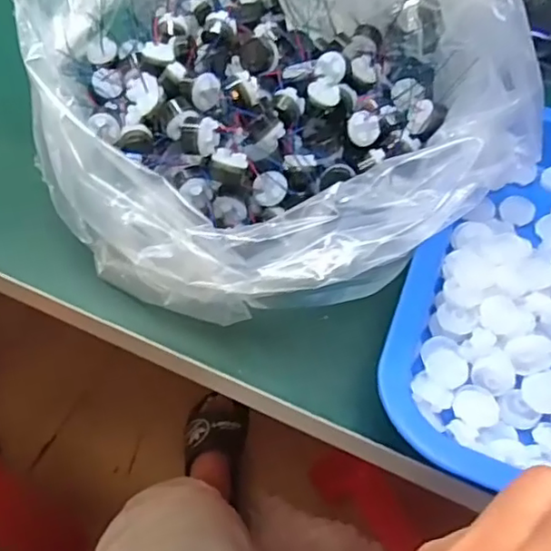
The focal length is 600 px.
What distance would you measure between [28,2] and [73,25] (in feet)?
0.10

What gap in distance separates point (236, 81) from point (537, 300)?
0.712 ft

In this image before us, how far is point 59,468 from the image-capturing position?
3.194 ft

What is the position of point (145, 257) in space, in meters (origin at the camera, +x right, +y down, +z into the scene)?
(-0.070, -0.009, 0.314)

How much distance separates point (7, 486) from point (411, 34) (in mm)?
612

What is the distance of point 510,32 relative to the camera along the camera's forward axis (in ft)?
1.21

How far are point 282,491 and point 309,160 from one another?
0.78m

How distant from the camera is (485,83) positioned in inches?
14.68

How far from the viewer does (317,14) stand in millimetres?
475

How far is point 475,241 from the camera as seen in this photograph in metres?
0.39

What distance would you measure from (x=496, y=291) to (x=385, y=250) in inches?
3.42

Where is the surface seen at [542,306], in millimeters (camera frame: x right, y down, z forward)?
(147, 19, 373)

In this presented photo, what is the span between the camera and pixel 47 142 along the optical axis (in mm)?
340

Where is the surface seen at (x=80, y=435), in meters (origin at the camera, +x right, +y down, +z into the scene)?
(-0.346, 0.283, 1.009)

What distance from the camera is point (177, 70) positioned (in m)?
0.39

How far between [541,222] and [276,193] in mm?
181

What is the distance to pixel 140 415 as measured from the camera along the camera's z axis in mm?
1054

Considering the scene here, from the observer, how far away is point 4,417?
3.918ft
